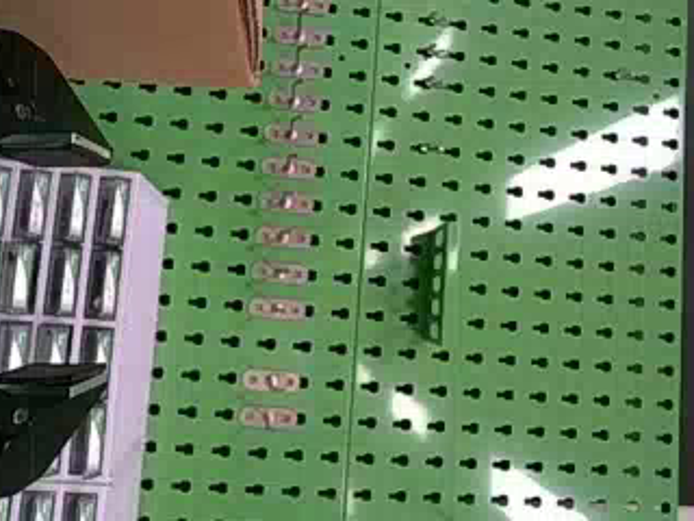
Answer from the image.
1. Does the camera see the spot at <224, 391> from a shorter distance than the spot at <113, 196>? True or false?
false
2. Does the camera see the spot at <439, 289> from a shorter distance than the spot at <87, 257>? True or false?
false
3. please estimate depth for the spot at <270, 380>
Reply in plain English.
Its depth is about 0.712 m.
